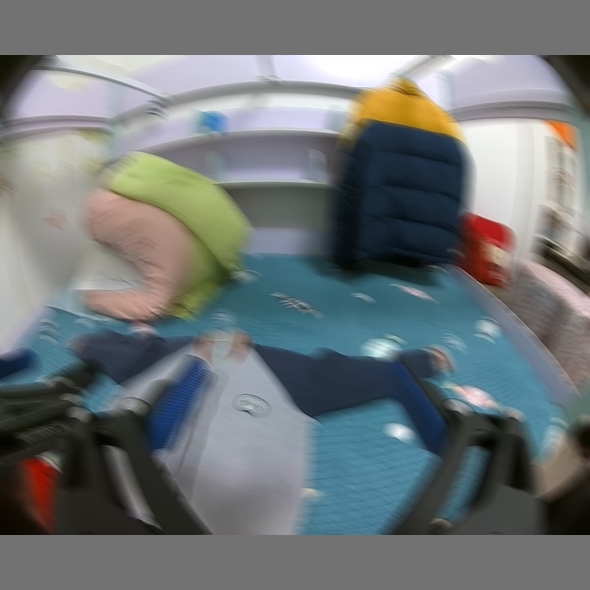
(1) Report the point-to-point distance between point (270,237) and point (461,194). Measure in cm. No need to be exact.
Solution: around 90 cm
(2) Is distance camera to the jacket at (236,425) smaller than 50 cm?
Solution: yes
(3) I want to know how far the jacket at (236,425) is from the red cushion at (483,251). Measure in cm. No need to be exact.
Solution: around 142 cm
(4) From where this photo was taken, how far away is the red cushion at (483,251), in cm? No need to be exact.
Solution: around 95 cm
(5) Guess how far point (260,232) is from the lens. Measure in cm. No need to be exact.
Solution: around 110 cm
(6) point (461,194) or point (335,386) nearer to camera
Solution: point (335,386)
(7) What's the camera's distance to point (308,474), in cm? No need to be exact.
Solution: around 29 cm
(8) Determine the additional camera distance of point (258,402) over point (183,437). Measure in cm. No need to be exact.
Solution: around 9 cm
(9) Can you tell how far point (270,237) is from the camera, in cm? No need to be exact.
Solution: around 111 cm
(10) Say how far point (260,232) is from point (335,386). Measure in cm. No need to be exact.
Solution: around 85 cm
